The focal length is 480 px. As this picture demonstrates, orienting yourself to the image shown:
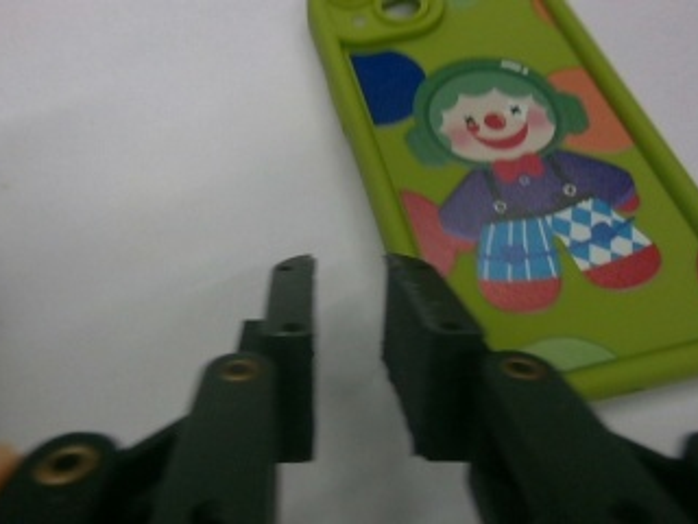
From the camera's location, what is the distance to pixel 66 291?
128mm

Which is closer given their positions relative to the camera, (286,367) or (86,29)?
(286,367)

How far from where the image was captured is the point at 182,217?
14.0cm

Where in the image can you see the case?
(550, 177)

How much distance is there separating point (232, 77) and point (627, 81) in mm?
135

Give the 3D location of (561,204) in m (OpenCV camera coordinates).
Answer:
(0.056, -0.015, 0.131)

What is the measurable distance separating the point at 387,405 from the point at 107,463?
7.6cm

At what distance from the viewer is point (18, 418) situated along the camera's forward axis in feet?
0.369

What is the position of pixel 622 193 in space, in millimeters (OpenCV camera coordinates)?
(66, -17, 120)

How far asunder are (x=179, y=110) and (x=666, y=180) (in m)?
0.144

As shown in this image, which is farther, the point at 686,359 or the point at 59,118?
the point at 59,118

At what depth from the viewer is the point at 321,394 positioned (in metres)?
0.118

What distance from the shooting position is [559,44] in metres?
0.160

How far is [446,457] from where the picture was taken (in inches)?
2.94

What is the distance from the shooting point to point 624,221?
0.400 ft

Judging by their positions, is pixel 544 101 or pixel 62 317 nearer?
pixel 62 317

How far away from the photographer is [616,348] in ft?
0.325

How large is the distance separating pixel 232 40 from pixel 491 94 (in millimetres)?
97
